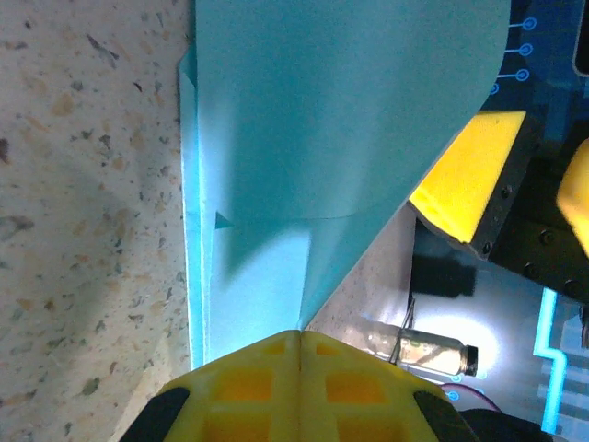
As far as I can tell, pixel (143, 29) is 7.4 cm from the camera.
Measured in 3D, the distance from pixel (503, 359) to pixel (236, 292) is 65.6 cm.
From the viewpoint, pixel (236, 292) is farther than pixel (104, 420) by approximately 3.2 cm.
Taking depth into account, pixel (104, 420) and pixel (57, 319) are 2.8 cm apart.
The range from the camera to pixel (351, 193) is 11.7 cm.
